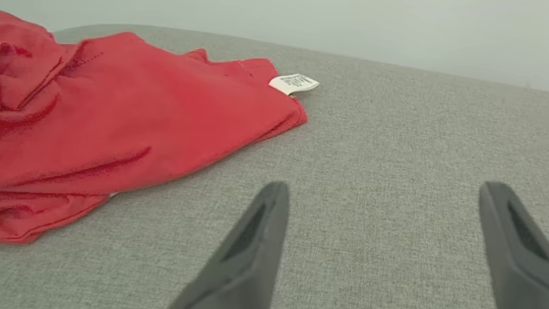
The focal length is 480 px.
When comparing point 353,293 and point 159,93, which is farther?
point 159,93

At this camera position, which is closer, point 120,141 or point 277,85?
point 120,141

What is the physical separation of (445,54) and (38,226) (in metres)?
0.48

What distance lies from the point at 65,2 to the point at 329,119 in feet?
1.54

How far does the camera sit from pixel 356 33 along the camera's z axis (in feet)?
1.94

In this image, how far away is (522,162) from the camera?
1.014ft

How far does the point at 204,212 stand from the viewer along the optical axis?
0.27m

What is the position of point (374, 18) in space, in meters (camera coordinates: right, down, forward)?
(0.120, -0.166, 0.575)

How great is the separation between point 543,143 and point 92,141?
297 mm

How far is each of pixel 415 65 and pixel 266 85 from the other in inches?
12.06

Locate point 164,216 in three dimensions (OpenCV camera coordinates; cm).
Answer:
(-5.6, 3.3, 27.2)

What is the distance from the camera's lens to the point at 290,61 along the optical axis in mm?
435

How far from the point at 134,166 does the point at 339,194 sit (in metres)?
0.11

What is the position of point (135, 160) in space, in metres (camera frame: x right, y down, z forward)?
(-0.071, 0.003, 0.273)

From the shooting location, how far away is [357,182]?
0.29 meters

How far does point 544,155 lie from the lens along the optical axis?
12.55 inches

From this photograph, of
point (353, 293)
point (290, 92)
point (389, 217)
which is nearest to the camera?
point (353, 293)

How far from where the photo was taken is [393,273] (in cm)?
23.9

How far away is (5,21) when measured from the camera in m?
0.32

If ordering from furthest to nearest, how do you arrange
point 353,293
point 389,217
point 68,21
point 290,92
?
point 68,21
point 290,92
point 389,217
point 353,293

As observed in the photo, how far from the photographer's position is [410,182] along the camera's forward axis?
0.957ft

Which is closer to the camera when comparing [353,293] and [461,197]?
[353,293]

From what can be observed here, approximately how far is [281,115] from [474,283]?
0.16m
